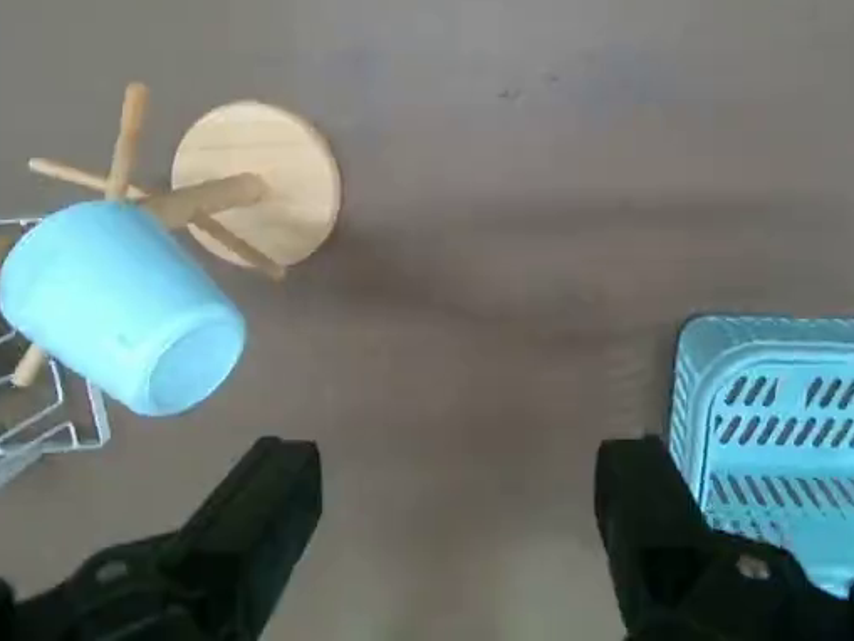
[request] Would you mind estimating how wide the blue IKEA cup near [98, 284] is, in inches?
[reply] approx. 2.6 inches
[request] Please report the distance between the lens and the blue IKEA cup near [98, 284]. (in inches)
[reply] approx. 10.5 inches
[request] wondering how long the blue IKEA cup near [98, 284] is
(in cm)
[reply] approx. 10.2 centimetres
